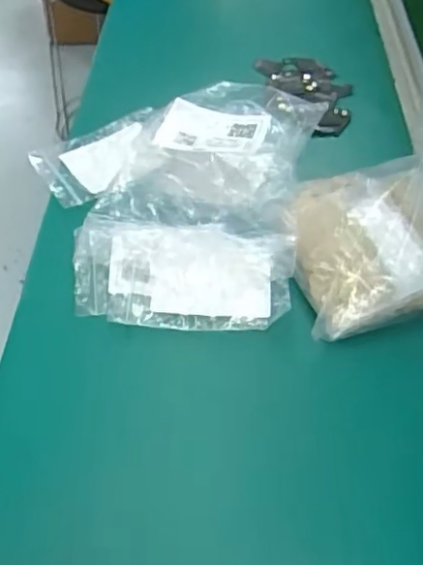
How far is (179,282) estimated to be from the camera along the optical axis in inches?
16.46

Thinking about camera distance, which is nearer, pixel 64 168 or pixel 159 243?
pixel 159 243

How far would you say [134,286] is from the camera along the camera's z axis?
0.422 meters

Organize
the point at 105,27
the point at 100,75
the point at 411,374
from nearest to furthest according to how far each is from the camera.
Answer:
the point at 411,374, the point at 105,27, the point at 100,75

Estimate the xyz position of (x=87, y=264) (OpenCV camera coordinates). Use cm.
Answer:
(-8.7, -1.3, 42.5)

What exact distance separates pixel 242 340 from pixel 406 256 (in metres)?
0.119

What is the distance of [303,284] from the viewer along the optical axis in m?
0.424

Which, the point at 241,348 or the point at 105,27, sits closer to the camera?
the point at 241,348

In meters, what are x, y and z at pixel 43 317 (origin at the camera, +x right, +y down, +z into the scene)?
(-0.116, 0.024, 0.418)

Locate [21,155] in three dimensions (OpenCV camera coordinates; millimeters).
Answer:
(-608, -406, 1936)

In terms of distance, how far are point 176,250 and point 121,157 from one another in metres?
0.116

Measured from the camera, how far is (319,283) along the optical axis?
1.343 ft

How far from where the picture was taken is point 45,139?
5.896 ft

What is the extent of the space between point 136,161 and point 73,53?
163.0 centimetres

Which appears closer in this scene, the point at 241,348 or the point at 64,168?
the point at 241,348

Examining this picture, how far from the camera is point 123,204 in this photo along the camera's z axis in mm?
447

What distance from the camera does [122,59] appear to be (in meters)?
1.430

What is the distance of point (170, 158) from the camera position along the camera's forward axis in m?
0.458

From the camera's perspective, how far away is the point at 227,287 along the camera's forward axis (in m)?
0.415

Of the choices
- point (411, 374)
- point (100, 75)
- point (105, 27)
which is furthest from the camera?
point (100, 75)

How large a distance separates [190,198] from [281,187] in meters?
0.064

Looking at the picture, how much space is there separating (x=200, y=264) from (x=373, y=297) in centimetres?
11.3

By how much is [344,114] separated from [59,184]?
267mm
